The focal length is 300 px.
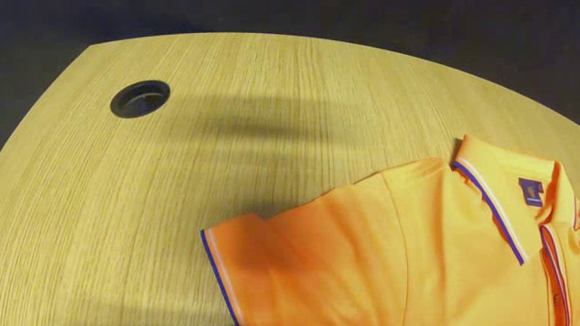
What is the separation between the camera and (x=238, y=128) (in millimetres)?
215

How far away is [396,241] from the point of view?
0.168 metres

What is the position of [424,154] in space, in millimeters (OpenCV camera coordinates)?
(106, -12, 216)

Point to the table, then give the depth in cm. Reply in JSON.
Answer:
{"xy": [97, 230], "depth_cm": 15.5}

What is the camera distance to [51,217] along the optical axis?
6.17 inches

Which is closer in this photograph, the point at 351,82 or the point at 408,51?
the point at 351,82

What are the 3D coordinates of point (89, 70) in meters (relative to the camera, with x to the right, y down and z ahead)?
(-0.229, -0.141, 0.274)

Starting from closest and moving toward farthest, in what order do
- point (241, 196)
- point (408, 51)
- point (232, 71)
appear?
point (241, 196) → point (232, 71) → point (408, 51)

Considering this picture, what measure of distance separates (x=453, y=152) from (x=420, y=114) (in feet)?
0.165

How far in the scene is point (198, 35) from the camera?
0.317m

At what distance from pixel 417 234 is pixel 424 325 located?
0.065m

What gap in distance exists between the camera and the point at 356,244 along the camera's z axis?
0.539 ft

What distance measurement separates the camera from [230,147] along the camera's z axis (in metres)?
0.203

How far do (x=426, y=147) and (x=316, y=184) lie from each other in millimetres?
105

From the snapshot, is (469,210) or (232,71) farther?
(232,71)

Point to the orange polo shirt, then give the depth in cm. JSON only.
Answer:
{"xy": [463, 312], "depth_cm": 13.8}

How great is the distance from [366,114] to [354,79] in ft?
0.190

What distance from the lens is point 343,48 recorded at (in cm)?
31.4

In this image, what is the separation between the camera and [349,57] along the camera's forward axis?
30.1 cm
